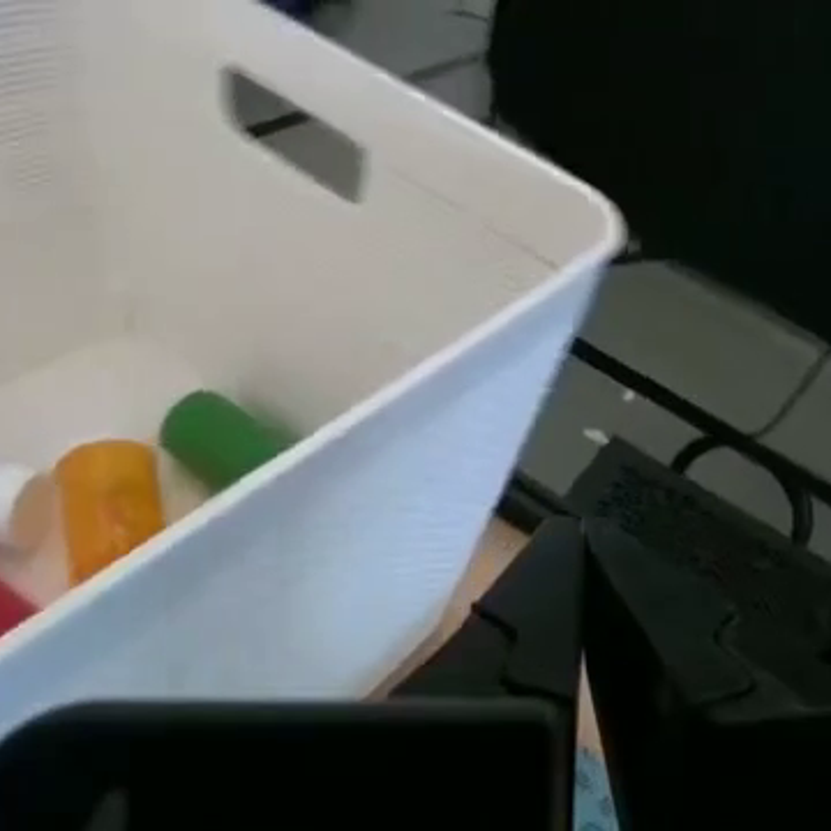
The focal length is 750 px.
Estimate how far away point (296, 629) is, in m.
0.221
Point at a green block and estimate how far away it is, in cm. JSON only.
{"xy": [222, 432], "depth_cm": 37.3}
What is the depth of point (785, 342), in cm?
218.1
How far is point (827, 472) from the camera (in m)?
1.867
